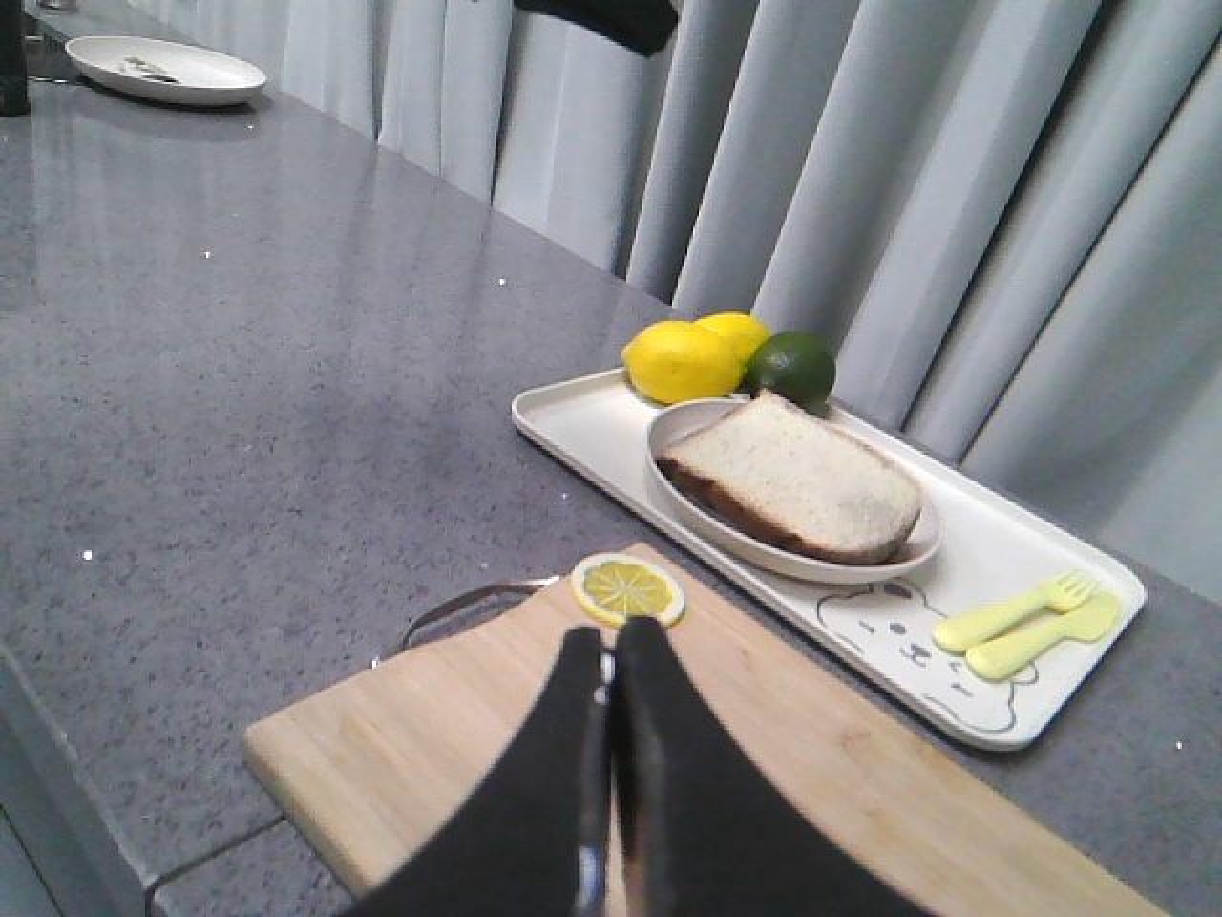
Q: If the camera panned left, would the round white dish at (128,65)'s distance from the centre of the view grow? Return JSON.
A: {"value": "no"}
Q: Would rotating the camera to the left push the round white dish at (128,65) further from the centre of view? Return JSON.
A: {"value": "no"}
